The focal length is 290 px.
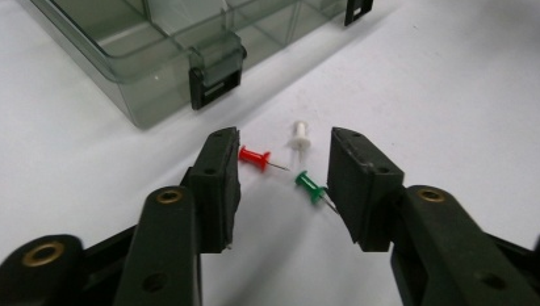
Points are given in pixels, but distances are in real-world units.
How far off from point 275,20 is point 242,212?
9.3cm

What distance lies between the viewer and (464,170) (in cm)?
14.4

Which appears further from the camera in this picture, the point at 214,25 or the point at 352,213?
the point at 214,25

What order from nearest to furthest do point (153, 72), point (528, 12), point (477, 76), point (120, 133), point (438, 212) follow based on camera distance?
point (438, 212)
point (153, 72)
point (120, 133)
point (477, 76)
point (528, 12)

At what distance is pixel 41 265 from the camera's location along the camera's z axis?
0.049m

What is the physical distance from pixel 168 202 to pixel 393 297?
0.296 ft

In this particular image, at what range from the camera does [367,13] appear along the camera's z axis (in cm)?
20.5

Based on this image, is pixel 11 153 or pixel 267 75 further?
pixel 267 75

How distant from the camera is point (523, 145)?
16.1 centimetres

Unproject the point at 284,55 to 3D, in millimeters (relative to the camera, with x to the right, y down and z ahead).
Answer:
(8, -57, 166)

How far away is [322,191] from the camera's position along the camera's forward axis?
4.71 inches

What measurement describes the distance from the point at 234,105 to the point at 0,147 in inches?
3.80

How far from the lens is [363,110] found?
15.3 centimetres

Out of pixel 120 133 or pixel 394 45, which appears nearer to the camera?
pixel 120 133

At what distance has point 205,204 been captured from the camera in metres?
0.070

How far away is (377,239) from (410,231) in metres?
0.015

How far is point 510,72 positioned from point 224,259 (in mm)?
225

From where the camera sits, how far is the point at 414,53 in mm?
190

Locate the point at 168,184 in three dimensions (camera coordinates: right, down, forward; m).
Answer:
(-0.041, 0.013, 0.114)

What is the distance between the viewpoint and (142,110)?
115mm

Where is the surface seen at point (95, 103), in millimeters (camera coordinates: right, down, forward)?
(-80, -23, 129)

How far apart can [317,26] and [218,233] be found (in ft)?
0.511

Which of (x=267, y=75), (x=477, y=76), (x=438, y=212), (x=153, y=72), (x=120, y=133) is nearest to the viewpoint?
(x=438, y=212)
